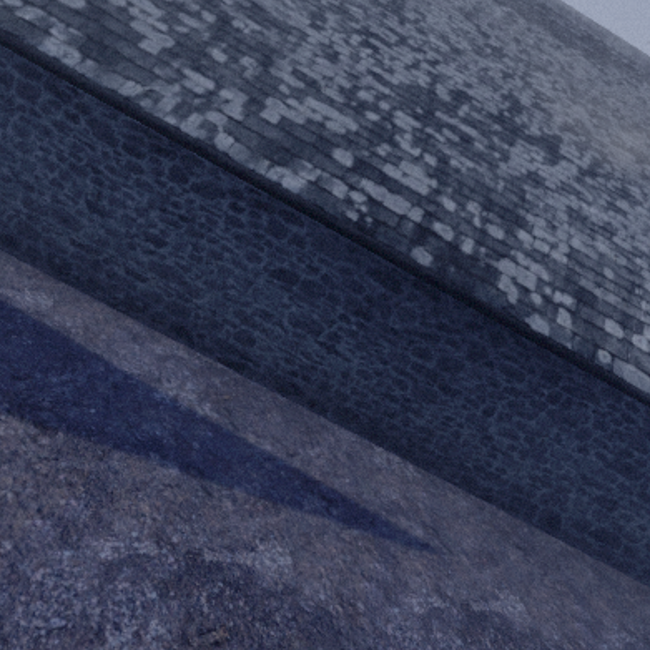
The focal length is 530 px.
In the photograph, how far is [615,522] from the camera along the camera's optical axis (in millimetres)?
8813

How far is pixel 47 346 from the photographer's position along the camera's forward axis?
23.2 ft

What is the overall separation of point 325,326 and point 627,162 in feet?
23.4

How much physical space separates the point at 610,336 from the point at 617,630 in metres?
4.06

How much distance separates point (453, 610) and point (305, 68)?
7.91 m

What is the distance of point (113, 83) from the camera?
7202 mm

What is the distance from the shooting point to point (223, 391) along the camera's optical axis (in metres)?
8.04

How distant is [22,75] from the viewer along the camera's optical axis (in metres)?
7.39

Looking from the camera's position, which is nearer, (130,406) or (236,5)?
(130,406)

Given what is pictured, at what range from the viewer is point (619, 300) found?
832 cm

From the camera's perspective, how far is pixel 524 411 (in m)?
8.30

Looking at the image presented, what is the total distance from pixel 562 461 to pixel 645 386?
1767 millimetres

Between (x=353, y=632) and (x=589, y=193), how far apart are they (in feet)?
25.6

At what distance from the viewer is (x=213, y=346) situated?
8510mm

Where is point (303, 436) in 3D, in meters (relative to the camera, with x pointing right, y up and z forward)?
(-0.26, -1.53, 8.05)

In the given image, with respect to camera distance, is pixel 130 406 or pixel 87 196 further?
pixel 87 196

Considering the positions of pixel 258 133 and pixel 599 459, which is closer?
pixel 258 133

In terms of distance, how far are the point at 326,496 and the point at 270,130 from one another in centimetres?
510

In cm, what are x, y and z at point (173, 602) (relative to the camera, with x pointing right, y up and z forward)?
(-124, -231, 514)

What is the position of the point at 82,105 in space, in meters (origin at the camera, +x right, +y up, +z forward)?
(-3.34, 3.08, 7.44)

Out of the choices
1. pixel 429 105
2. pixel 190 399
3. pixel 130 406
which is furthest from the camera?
pixel 429 105

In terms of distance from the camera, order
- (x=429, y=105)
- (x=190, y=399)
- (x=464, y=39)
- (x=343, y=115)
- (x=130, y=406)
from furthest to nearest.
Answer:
(x=464, y=39) > (x=429, y=105) > (x=343, y=115) > (x=190, y=399) > (x=130, y=406)

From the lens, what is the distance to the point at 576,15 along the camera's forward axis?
11407 mm
